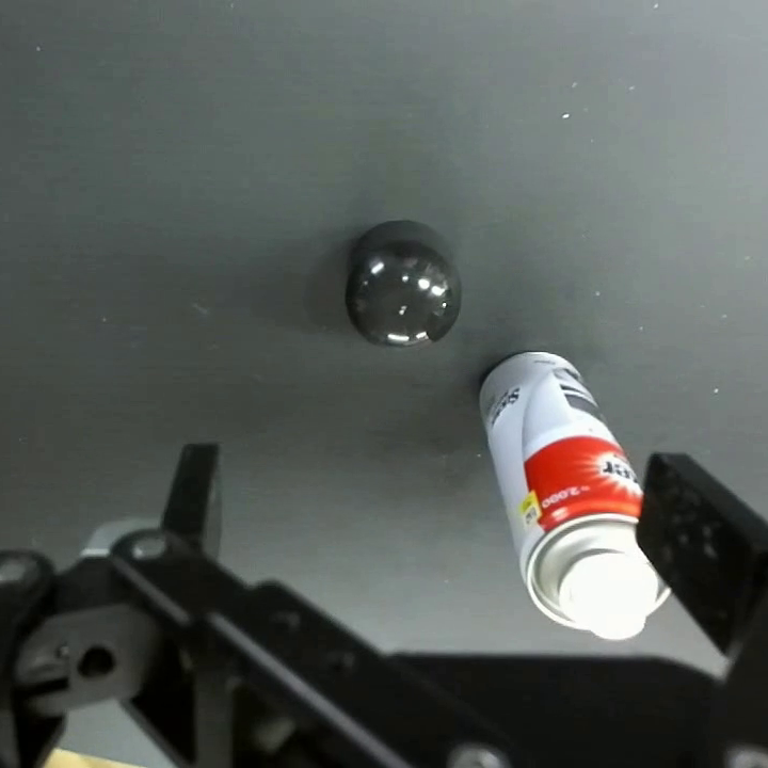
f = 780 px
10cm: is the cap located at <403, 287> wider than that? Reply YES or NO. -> NO
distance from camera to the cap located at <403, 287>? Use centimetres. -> ~34cm
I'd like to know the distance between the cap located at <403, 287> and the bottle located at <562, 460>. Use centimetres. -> ~10cm
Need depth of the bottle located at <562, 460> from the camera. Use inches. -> ~12in
